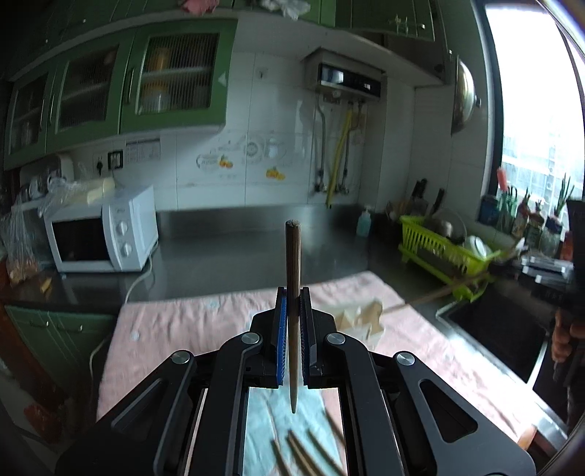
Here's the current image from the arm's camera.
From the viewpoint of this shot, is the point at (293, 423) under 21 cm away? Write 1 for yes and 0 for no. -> 0
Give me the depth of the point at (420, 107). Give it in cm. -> Maybe 96.8 cm.
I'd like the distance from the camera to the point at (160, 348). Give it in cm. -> Approximately 37.2 cm.
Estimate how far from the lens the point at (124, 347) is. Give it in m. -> 0.343 m or so.
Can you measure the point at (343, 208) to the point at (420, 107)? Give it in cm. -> Roughly 76.6 cm in a straight line.
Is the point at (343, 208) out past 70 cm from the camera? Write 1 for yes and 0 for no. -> 1
